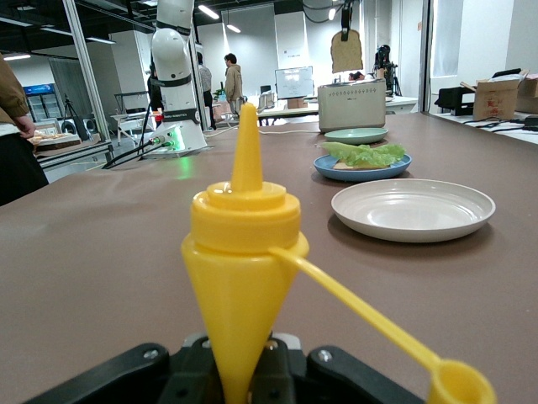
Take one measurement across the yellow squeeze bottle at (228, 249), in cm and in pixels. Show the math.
Actual size ≈ 3.8 cm
Endpoints: (190, 233), (294, 276)
Size in pixels = √((294 - 190)² + (276 - 233)²) = 113 px
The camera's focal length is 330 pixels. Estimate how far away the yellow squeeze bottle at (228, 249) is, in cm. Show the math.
Distance from the camera = focal length × actual size / size in pixels = 330 × 3.8 / 113 = 11.1 cm
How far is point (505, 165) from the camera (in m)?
0.636
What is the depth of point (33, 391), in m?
0.224
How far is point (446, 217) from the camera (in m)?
0.414
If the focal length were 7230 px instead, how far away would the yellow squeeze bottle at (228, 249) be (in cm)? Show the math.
Distance from the camera = focal length × actual size / size in pixels = 7230 × 3.8 / 113 = 243.1 cm
